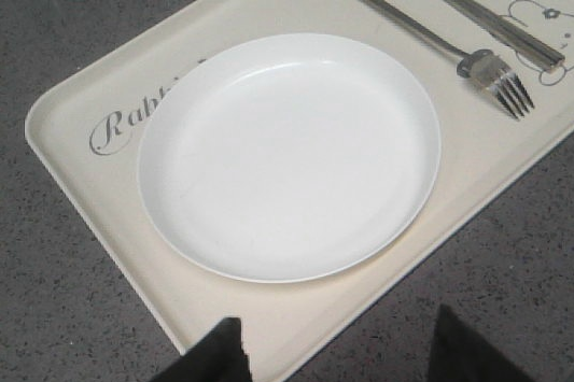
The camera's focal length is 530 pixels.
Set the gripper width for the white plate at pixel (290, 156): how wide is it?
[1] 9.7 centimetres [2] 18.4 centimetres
2

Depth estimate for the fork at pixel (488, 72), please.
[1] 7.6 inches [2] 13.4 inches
2

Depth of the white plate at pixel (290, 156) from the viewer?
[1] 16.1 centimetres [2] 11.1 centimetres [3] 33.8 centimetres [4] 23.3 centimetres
3

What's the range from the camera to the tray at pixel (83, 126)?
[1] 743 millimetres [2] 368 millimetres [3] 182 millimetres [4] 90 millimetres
2

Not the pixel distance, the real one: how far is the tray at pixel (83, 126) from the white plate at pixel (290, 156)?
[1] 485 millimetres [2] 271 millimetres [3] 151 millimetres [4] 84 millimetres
3

